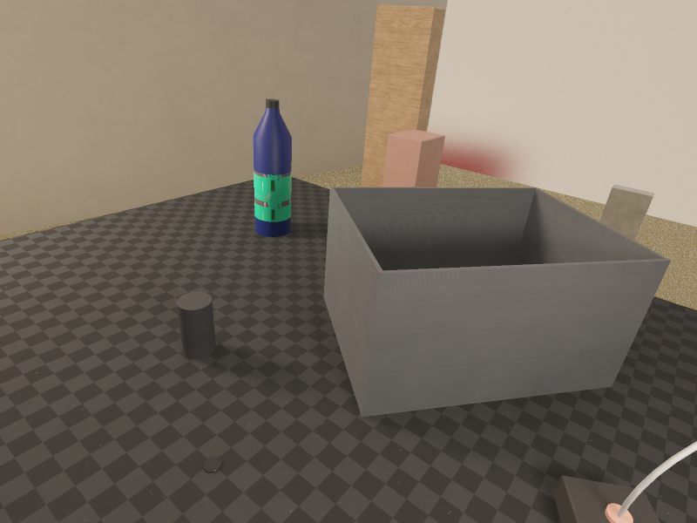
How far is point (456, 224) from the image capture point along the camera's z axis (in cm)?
82.2

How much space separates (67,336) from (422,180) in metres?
1.857

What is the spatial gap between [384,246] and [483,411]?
1.100ft

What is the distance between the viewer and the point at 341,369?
661 millimetres

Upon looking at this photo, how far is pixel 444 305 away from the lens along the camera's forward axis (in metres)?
0.522

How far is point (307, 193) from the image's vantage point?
1372 millimetres

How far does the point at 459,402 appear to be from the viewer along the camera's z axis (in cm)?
61.1

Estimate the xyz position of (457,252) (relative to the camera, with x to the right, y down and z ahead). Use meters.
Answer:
(0.214, -0.018, 0.853)

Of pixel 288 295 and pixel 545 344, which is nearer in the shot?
pixel 545 344

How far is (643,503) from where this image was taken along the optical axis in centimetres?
45.8

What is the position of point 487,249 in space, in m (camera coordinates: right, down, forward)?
(0.276, -0.023, 0.865)

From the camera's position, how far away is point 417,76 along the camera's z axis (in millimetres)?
2499

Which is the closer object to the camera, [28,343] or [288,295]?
[28,343]

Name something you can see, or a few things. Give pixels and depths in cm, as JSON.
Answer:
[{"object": "bottle", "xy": [272, 173], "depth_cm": 98.9}, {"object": "cylinder", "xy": [196, 324], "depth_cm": 62.8}]

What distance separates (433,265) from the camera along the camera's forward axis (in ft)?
2.803

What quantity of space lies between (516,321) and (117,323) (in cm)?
61.8

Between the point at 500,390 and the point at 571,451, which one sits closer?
the point at 571,451

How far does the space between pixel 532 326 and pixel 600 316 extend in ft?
0.340
